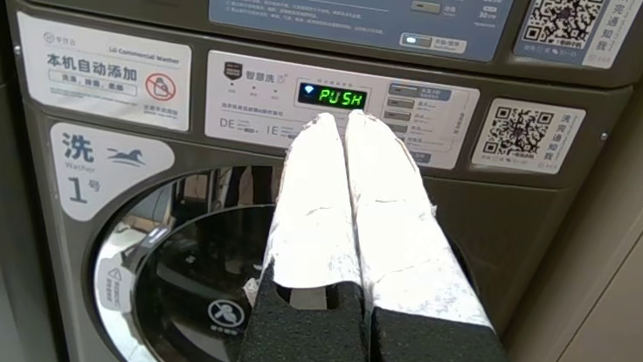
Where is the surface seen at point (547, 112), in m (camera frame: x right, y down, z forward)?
(0.238, -0.073, 0.608)

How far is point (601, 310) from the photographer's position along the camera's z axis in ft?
2.568

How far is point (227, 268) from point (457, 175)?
32.9 cm

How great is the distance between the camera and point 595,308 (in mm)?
784

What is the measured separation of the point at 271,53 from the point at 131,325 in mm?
500

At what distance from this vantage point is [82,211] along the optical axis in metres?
0.715

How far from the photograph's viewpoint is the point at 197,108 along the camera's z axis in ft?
1.987

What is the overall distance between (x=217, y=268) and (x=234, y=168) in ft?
0.590

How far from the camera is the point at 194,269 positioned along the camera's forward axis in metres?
0.775

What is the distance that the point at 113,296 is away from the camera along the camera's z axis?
808mm

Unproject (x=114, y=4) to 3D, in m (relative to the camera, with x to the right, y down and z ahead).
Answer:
(-0.203, -0.172, 0.539)

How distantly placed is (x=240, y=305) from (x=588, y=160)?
49.0cm

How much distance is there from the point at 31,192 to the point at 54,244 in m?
0.079

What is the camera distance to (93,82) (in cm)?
59.7

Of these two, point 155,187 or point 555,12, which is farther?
point 155,187

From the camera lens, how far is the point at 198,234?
0.733 metres

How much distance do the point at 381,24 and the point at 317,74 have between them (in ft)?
0.267

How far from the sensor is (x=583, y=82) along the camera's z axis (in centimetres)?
58.6

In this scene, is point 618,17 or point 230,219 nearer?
point 618,17

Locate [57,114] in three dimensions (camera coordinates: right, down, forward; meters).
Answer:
(-0.300, -0.076, 0.629)

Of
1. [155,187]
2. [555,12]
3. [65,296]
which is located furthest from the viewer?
[65,296]

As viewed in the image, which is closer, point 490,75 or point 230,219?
point 490,75

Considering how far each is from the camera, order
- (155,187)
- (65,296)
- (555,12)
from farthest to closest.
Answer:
(65,296) → (155,187) → (555,12)
